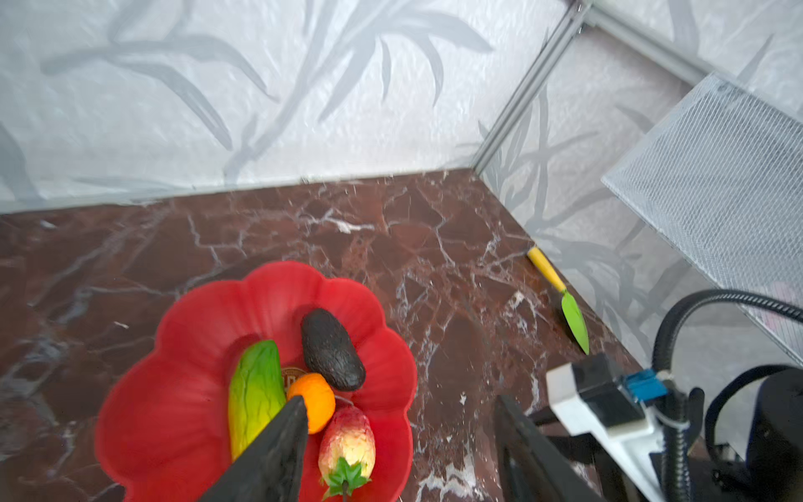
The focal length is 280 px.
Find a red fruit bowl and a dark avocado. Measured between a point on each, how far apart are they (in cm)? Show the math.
Red fruit bowl: at (182, 404), depth ≈ 24.6 cm
Dark avocado: at (333, 348), depth ≈ 29.4 cm
Difference across the image ≈ 12.4 cm
Depth difference = 29.4 − 24.6 = 4.8 cm
Straight-line distance = √(difference across the image² + depth difference²) = √(12.4² + 4.8²) = 13.3 cm
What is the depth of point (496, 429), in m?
0.089
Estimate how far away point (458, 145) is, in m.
0.707
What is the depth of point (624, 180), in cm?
49.4
